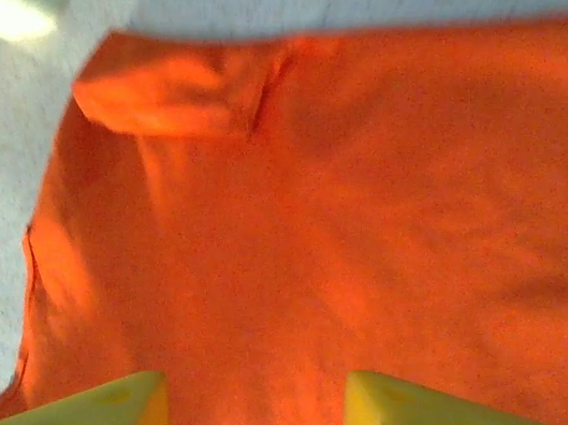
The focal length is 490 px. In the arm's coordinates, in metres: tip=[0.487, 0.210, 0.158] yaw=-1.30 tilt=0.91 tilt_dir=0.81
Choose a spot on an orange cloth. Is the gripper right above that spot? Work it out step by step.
Orange cloth: at (413, 210)
Spot straight below the gripper: (435, 373)
Offset right in the picture ≈ -0.001 m
Offset up in the picture ≈ 0.071 m
Picture right, in the arm's axes = (cos(yaw), sin(yaw)) = (cos(-1.30), sin(-1.30)) = (0.267, -0.964)
Picture up, in the arm's axes = (-sin(yaw), cos(yaw)) = (0.964, 0.267)
Move = offset right · picture right + offset up · picture up = -0.001 · (0.267, -0.964) + 0.071 · (0.964, 0.267) = (0.068, 0.020) m
New position = tip + move = (0.487, 0.210) + (0.068, 0.020) = (0.555, 0.230) m
Distance to move = √(0.068² + 0.020²) = 0.071 m
Lined up (within 0.02 m)? 0.071 ≥ 0.02, so no
